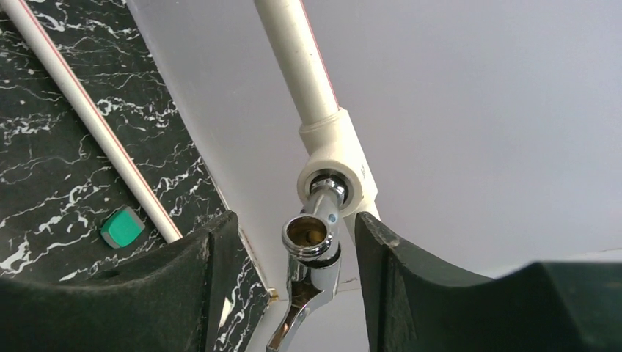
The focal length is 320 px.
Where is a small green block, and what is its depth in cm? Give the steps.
Position in the image: (124, 226)
Opposite edges: (111, 216), (132, 241)
Span in the image = √((132 − 111)² + (241 − 216)²) = 33 px
True span ≈ 4.6 cm
Depth = focal length × true span / span in the image = 320 × 4.6 / 33 = 44.6 cm
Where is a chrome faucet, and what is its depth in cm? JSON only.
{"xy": [309, 231], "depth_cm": 13.7}
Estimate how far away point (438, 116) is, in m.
0.602
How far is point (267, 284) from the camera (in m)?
0.842
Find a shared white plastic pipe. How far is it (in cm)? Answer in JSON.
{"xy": [329, 137], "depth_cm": 19.0}
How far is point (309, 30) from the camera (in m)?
0.182
